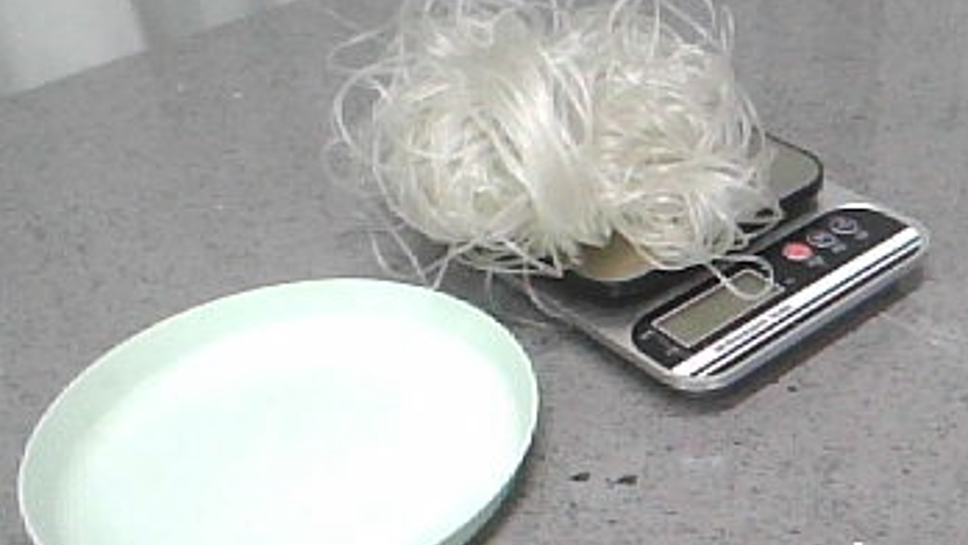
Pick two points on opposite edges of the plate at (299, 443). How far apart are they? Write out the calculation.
Real span ≈ 17.9 cm
Opposite edges: (26, 520), (534, 387)
Span in the image = √((534 - 26)² + (520 - 387)²) = 525 px
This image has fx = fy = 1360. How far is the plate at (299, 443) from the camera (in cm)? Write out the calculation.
Depth = focal length · real span / span in the image = 1360 · 17.9 / 525 = 46.4 cm
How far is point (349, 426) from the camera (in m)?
0.52
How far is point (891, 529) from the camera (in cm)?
47.1
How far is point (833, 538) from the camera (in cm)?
46.8
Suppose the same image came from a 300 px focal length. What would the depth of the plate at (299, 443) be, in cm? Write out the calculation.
Depth = focal length · real span / span in the image = 300 · 17.9 / 525 = 10.2 cm
